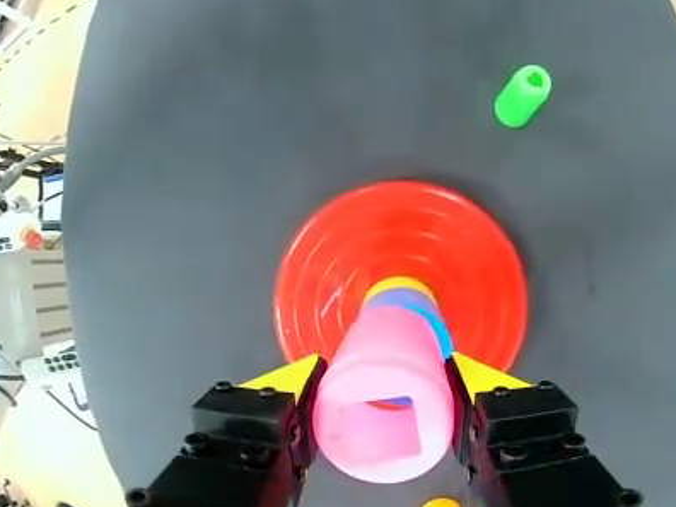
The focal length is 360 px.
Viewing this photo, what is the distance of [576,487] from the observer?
0.047 metres

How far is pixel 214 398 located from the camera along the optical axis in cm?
8.4

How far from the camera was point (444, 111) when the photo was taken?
23.5 cm

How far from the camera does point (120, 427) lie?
1.009 feet

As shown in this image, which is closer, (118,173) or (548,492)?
(548,492)

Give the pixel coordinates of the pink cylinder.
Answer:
(386,420)

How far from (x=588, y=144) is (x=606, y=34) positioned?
0.374 feet

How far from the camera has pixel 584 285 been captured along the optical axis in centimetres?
21.5

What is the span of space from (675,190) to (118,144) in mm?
504

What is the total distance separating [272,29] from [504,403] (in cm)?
31.0

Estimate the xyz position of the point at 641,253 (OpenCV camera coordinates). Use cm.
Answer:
(22.7, 0.4, 20.3)

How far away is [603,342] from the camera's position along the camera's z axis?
0.212m

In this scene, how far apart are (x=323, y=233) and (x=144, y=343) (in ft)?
0.679

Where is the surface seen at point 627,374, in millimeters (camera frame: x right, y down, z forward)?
(222, 103, 206)

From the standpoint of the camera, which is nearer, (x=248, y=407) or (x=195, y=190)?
(x=248, y=407)

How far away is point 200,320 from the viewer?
10.94 inches

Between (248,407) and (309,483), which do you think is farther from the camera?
(309,483)

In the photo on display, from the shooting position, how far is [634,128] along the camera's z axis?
200mm
